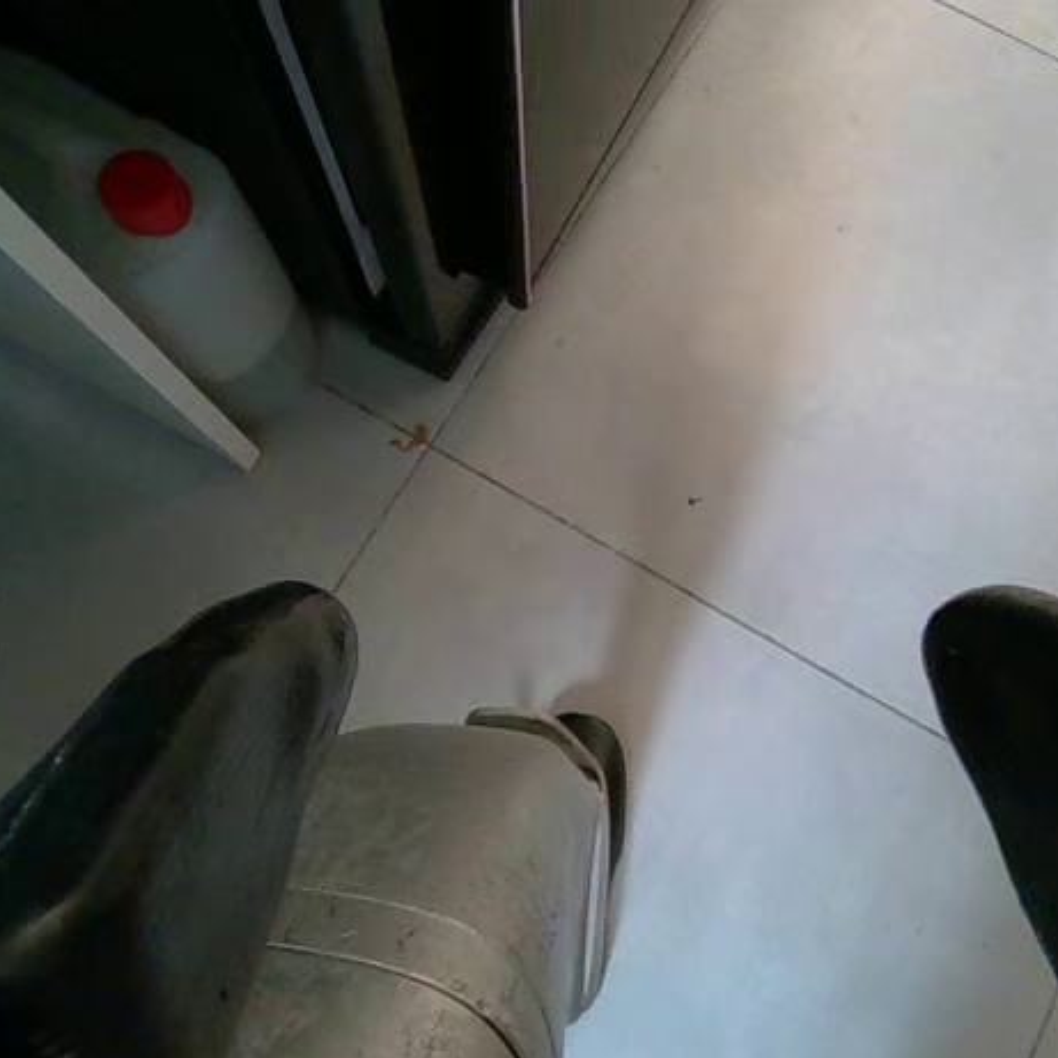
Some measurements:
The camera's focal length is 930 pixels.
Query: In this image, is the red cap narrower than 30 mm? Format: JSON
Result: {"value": false}
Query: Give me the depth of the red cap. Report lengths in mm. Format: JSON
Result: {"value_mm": 481}
